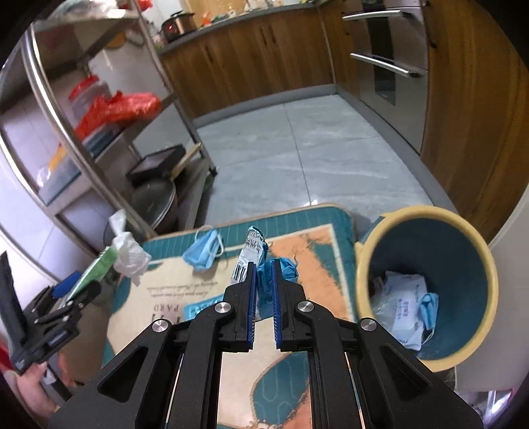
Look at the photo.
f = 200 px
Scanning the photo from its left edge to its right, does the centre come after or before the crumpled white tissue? after
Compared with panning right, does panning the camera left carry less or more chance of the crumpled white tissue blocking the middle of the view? more
